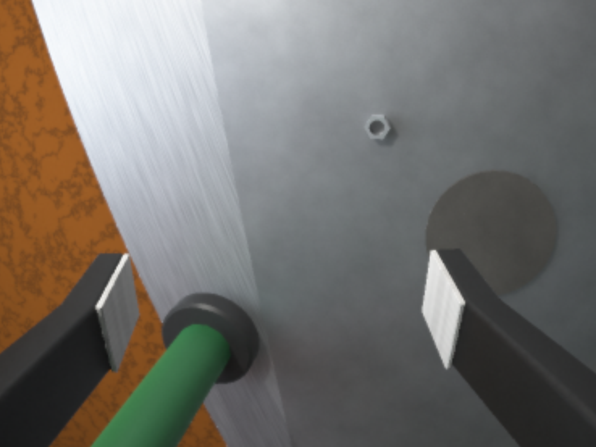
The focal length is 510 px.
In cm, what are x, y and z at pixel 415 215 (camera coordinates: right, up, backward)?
(8.8, 0.5, -37.5)

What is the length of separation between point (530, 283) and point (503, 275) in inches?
1.03

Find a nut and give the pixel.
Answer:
[377,134]

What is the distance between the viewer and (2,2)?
1.234 meters

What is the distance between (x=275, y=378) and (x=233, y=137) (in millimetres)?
230

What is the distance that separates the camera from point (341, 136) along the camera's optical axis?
36.7 centimetres

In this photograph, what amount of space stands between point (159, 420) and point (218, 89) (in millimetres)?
247

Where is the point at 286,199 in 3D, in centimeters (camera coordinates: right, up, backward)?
(-0.9, 1.9, -39.5)

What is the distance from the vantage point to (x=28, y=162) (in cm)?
140.9

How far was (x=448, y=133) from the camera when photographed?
0.347 meters

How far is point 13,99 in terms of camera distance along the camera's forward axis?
1.342 m

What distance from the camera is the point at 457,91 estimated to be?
334 mm

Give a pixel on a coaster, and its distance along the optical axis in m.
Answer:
(495, 226), 0.359 m

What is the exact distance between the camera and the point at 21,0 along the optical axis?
1218 millimetres

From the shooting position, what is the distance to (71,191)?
1403 mm
